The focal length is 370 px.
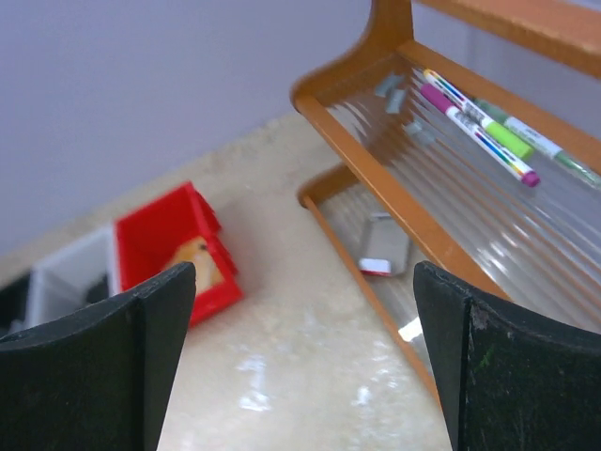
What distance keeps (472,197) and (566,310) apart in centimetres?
9.8

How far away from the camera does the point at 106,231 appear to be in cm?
49.3

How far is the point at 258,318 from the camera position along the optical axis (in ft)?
1.417

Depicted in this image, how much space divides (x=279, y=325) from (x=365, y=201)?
7.55 inches

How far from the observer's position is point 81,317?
92mm

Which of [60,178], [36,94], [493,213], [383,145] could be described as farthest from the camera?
[60,178]

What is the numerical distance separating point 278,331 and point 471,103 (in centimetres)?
29.7

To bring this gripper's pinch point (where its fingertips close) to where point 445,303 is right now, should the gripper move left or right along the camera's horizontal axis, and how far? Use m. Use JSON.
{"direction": "right", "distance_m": 0.046}

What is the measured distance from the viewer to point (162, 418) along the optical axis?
11.6cm

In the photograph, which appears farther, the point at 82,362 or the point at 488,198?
the point at 488,198

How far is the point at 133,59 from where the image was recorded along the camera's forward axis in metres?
0.536

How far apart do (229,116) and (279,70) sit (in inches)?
4.61

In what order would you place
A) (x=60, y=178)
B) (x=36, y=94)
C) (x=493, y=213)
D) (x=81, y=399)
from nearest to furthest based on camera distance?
(x=81, y=399) < (x=493, y=213) < (x=36, y=94) < (x=60, y=178)

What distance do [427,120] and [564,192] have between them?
0.126 meters

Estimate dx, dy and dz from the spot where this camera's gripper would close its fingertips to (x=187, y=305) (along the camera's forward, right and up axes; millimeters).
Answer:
(-11, -44, -13)

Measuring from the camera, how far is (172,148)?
0.657 metres

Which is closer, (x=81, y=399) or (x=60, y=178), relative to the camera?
(x=81, y=399)

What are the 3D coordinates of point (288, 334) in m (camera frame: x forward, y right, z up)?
(0.408, -0.020, -0.115)

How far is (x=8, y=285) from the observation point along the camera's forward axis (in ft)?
1.648

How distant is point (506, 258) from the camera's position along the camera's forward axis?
0.239 meters

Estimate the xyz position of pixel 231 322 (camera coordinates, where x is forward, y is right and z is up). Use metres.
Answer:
(0.438, -0.089, -0.110)

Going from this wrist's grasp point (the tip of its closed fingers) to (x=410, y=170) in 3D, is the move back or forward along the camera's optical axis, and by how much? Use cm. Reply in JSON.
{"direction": "forward", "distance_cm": 15.4}

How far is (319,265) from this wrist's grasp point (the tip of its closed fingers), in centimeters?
30.1

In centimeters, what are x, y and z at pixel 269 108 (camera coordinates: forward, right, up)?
(66.0, -6.8, 21.8)

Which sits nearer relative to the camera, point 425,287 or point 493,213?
point 425,287

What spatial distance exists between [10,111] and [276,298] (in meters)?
0.481

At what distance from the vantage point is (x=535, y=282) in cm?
22.5
